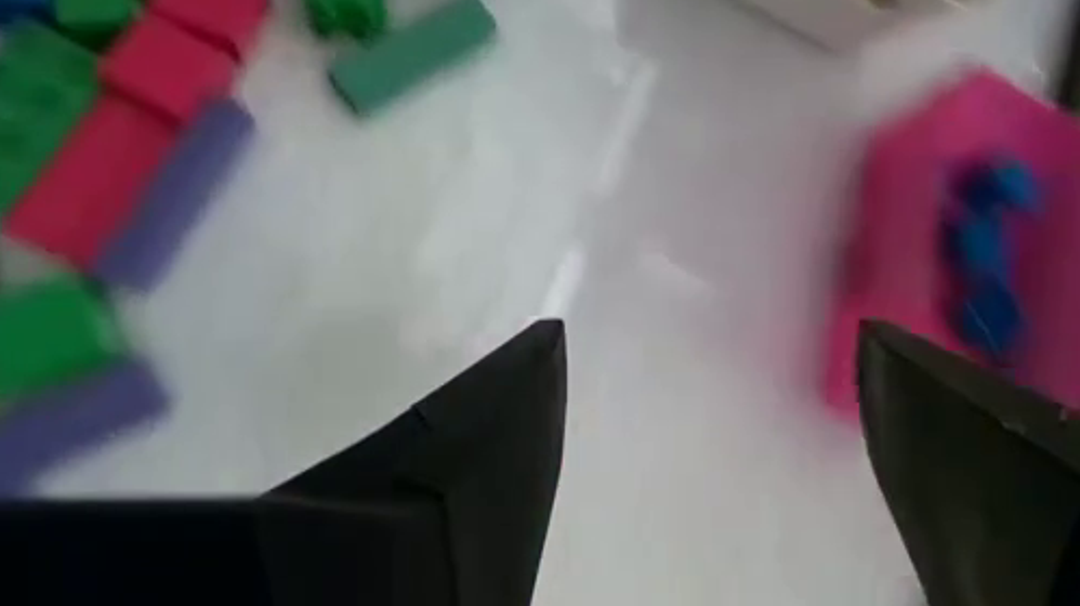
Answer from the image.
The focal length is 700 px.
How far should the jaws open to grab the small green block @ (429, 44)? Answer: 0.023 m.
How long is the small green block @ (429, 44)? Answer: 0.073 m.
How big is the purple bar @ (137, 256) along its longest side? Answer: 0.074 m.
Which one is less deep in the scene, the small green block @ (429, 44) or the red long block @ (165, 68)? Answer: The red long block.
